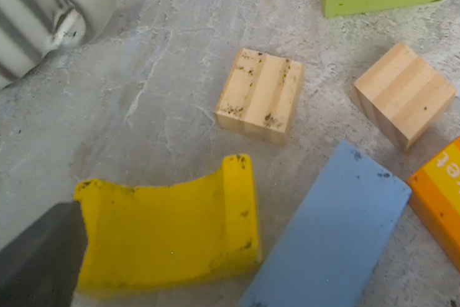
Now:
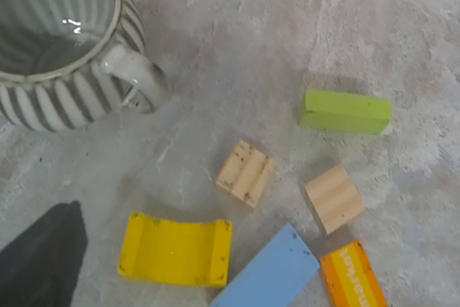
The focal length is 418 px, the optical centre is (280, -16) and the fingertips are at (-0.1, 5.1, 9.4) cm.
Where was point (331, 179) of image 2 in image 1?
[392, 63]
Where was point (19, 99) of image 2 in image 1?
out of view
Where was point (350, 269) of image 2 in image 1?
out of view
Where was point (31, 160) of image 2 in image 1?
out of view
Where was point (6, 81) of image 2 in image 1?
out of view
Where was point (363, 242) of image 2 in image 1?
out of view
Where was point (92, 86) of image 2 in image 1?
out of view
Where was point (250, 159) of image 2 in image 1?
[263, 69]
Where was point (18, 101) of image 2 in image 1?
out of view
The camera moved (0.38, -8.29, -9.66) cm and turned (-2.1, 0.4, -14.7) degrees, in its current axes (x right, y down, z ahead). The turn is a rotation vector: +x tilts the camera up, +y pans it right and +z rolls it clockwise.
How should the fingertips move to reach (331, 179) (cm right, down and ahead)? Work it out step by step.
Same point in image 1: (392, 63)
Lens distortion: small, but non-square pixels can throw off triangulation
Estimated depth ≈ 27.5 cm
Right of the camera ≈ 3.4 cm
Down from the camera ≈ 11.9 cm
Offset = (right, down, depth) - fingertips = (3.4, 11.9, 27.5) - (-0.1, 5.1, 9.4) = (3.5, 6.8, 18.1) cm
Is that point where the fingertips would close? no
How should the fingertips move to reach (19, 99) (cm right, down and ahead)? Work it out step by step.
Same point in image 1: out of view, so can't triangulate
Estimated depth ≈ 23.0 cm
Right of the camera ≈ -14.3 cm
Down from the camera ≈ 5.8 cm
Offset = (right, down, depth) - fingertips = (-14.3, 5.8, 23.0) - (-0.1, 5.1, 9.4) = (-14.2, 0.7, 13.6) cm
Is that point where the fingertips would close? no
